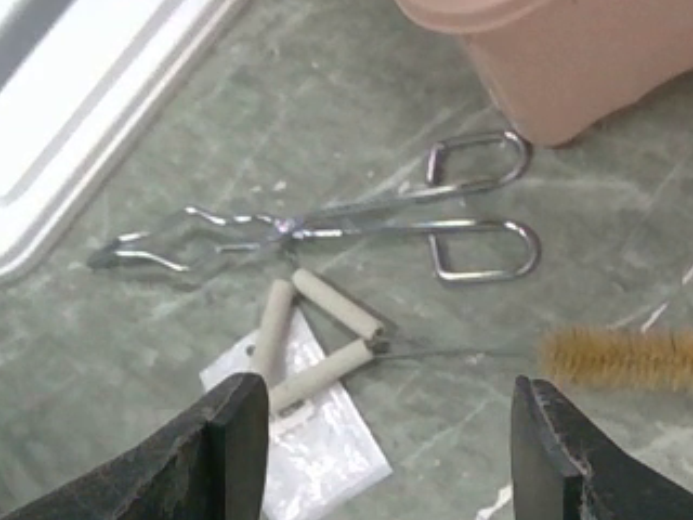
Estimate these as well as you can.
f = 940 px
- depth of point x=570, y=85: 37.9 centimeters.
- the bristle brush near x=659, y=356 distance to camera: 38.1 centimeters.
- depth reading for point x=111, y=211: 52.2 centimeters.
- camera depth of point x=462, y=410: 40.6 centimeters.
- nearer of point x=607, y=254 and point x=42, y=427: Point x=607, y=254.
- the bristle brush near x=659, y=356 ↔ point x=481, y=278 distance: 8.7 centimeters.
